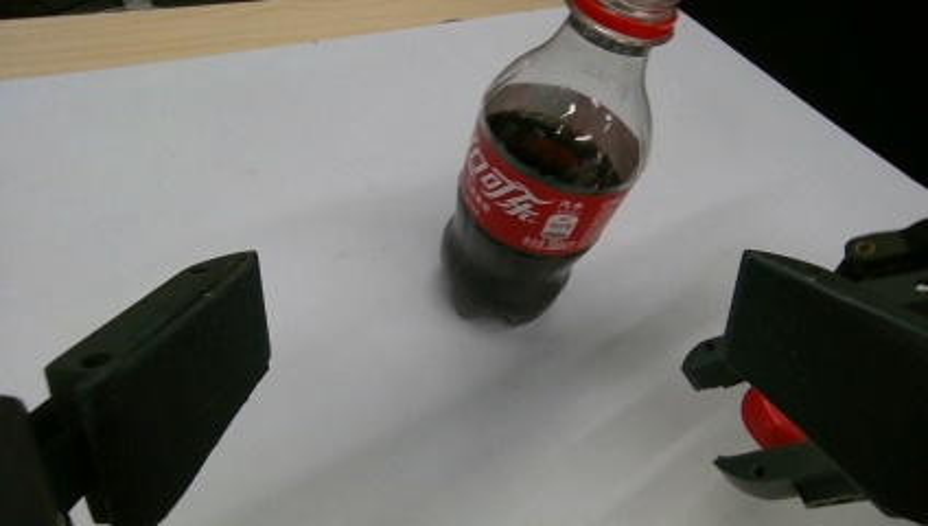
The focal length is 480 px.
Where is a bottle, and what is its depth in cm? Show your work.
Pixel: (554, 158)
Opposite edges: (475, 131), (635, 178)
Size in pixels = sqrt((635 - 475)^2 + (178 - 131)^2) = 167 px
Actual size ≈ 5.7 cm
Distance = focal length * actual size / size in pixels = 480 * 5.7 / 167 = 16.4 cm
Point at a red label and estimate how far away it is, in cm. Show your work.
Pixel: (550, 222)
Opposite edges: (463, 172), (599, 231)
Size in pixels = sqrt((599 - 463)^2 + (231 - 172)^2) = 148 px
Actual size ≈ 5.6 cm
Distance = focal length * actual size / size in pixels = 480 * 5.6 / 148 = 18.2 cm
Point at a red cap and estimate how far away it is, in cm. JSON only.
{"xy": [646, 29], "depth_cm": 13.5}
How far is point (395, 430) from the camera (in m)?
0.20
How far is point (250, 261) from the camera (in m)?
0.09
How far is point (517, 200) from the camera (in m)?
0.16
